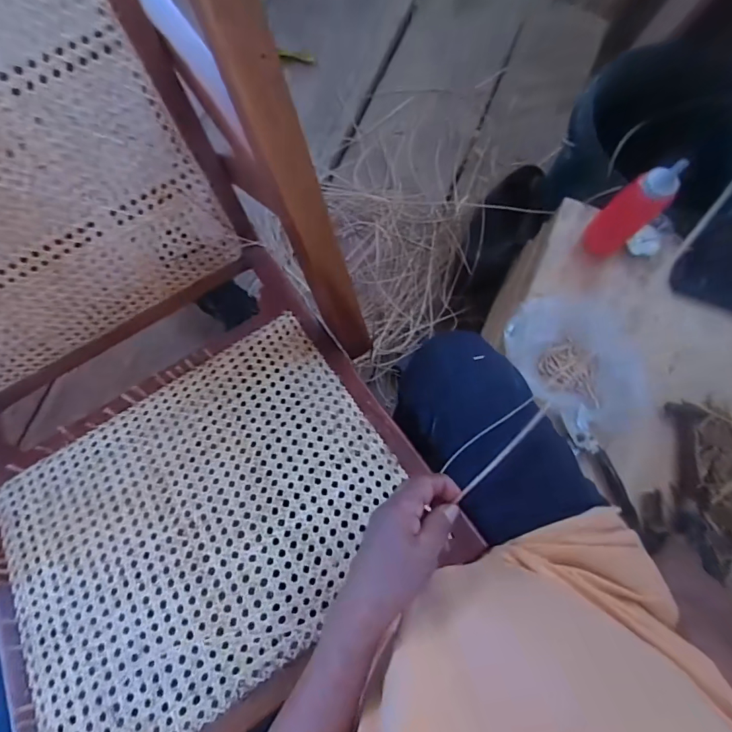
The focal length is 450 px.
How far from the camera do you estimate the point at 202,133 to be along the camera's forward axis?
55.2cm

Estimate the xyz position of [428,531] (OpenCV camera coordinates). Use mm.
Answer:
(52, 140, 375)

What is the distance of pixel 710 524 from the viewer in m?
0.561

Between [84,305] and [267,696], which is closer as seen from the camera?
[267,696]

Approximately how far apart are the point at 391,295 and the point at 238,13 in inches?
23.66

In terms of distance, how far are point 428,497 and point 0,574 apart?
52.2 cm

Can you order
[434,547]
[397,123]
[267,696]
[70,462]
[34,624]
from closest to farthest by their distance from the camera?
1. [434,547]
2. [267,696]
3. [34,624]
4. [70,462]
5. [397,123]

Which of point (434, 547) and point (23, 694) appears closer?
point (434, 547)

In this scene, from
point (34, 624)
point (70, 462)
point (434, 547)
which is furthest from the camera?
point (70, 462)

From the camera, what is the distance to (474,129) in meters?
0.961

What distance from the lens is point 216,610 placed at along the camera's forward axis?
0.480 m

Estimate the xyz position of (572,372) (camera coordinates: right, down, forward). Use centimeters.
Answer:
(27.6, 0.9, 59.5)

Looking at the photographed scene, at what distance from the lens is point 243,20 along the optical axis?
0.291 metres

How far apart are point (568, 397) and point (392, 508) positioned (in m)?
0.341

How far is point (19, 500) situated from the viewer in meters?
0.568

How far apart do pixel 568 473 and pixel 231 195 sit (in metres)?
0.568

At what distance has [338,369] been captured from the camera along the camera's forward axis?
595 mm

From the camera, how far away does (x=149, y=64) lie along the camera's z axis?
0.482 meters

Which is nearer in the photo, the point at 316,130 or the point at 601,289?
the point at 601,289

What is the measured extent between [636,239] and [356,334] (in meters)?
0.396

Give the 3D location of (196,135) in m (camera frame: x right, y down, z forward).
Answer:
(-0.210, -0.286, 0.552)

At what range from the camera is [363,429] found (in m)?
0.550

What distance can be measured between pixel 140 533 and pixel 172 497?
5.2cm
